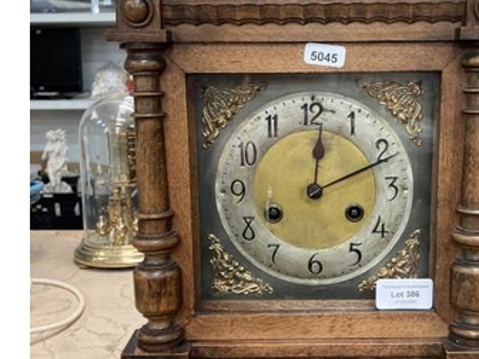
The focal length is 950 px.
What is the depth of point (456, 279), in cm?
76.5
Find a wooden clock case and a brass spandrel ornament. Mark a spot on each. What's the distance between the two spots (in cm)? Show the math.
Wooden clock case: at (271, 34), depth ≈ 76.0 cm
Brass spandrel ornament: at (399, 103), depth ≈ 77.5 cm
Gap in the image plane ≈ 11.8 cm
Depth gap = 77.5 − 76.0 = 1.5 cm
Total distance = √(gap in the image plane² + depth gap²) = √(11.8² + 1.5²) = 11.9 cm
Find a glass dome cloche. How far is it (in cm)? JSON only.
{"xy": [109, 183], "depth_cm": 120.7}
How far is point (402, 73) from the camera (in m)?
0.770
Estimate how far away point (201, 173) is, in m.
0.780
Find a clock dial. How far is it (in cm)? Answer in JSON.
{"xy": [314, 187], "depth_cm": 77.9}
